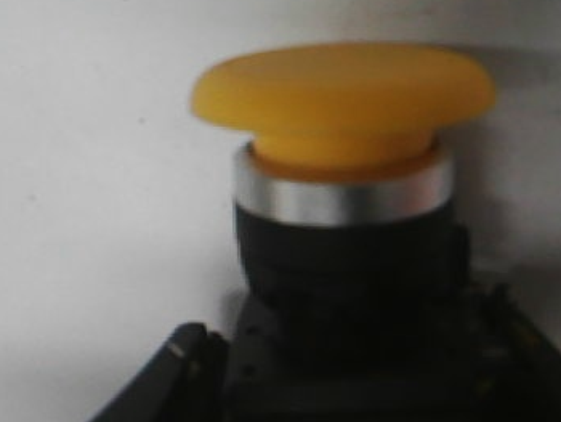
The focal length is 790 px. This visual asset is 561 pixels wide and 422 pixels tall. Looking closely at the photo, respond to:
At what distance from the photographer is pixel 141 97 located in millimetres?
130

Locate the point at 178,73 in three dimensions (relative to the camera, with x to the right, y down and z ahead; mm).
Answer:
(-16, -22, 127)

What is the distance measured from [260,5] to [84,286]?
0.057m

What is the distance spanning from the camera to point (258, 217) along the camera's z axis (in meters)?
0.097

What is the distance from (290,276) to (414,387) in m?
0.020

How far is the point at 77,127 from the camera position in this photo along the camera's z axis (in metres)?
0.133

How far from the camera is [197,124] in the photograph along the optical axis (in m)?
0.129

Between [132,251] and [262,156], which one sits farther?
[132,251]

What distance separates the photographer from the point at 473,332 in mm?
102

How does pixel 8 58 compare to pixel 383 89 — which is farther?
pixel 8 58

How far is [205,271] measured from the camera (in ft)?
0.444

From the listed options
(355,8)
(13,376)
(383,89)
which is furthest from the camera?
(13,376)

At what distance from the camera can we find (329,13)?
121 millimetres

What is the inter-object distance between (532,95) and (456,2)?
0.061 ft

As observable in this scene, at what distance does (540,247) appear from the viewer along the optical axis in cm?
12.4

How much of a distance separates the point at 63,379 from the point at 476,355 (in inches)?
3.11

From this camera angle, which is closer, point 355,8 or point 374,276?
point 374,276

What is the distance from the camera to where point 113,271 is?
13.8 centimetres

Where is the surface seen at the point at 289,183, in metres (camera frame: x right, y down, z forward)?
(0.001, -0.003, 0.093)

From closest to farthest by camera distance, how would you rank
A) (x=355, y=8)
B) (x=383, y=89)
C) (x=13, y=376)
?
(x=383, y=89)
(x=355, y=8)
(x=13, y=376)

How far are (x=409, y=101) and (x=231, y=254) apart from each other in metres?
0.053

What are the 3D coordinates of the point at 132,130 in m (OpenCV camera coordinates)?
(-0.024, -0.013, 0.131)

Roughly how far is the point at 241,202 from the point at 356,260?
1.7 centimetres
